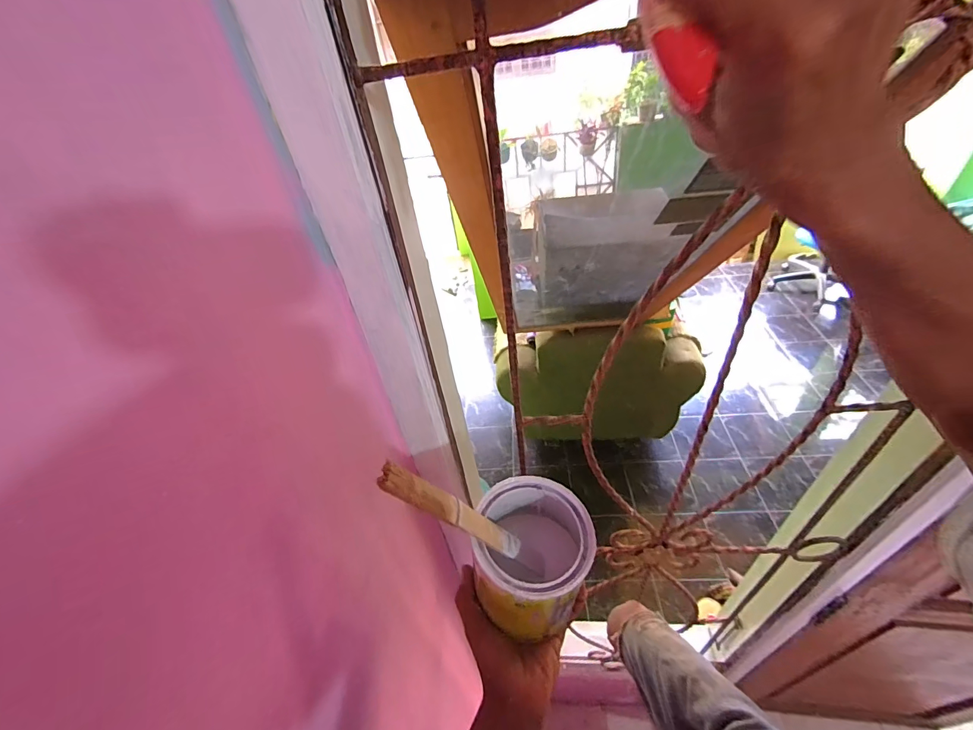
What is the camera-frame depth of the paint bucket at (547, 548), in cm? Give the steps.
Opposite edges: (533, 475), (533, 642)
Actual size across the view: about 15.8 cm
Size in the image = 642 - 475 = 167 px
Focal length: about 410 px
Depth = focal length * actual size / size in the image = 410 * 15.8 / 167 = 38.8 cm
